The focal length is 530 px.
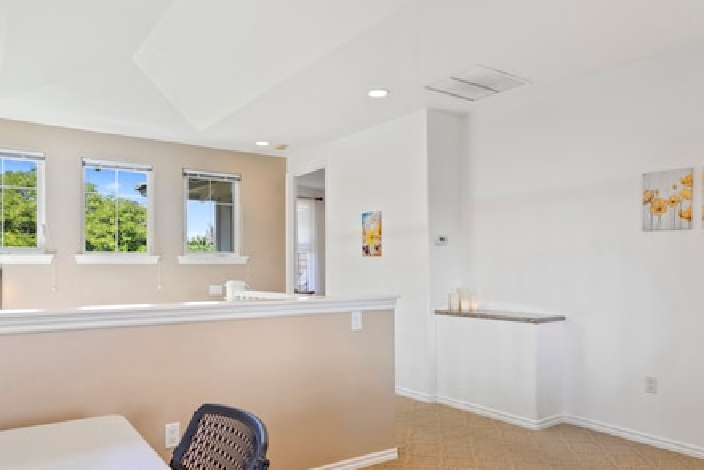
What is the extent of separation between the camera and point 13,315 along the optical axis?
2092 millimetres

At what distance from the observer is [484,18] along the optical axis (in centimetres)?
314

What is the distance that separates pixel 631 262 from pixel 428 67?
6.56ft

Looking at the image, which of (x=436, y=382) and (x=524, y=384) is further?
(x=436, y=382)

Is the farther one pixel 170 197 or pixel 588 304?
pixel 170 197

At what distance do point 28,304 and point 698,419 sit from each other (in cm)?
564

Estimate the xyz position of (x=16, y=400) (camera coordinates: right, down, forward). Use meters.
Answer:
(-1.34, 0.66, 2.09)

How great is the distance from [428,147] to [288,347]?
2581mm

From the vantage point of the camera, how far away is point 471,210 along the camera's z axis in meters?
4.94

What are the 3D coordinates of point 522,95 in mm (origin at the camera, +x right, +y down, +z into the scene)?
(1405, -1149, 4463)

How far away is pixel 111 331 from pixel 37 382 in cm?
34

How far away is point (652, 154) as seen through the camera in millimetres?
3719

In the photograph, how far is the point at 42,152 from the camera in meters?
5.23

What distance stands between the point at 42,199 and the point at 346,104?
10.3 ft

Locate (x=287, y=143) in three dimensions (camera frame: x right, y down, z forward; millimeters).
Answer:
(-735, -1036, 6079)

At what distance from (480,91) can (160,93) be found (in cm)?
278

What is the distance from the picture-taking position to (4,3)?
9.94ft

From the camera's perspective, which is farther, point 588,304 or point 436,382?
point 436,382

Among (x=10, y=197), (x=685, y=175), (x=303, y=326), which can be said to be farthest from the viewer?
(x=10, y=197)

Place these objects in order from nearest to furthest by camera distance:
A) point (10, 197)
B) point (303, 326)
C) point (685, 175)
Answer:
point (303, 326), point (685, 175), point (10, 197)

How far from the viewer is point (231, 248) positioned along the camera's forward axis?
21.1 ft

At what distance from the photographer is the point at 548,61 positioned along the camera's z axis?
148 inches

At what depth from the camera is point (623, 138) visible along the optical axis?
12.7ft
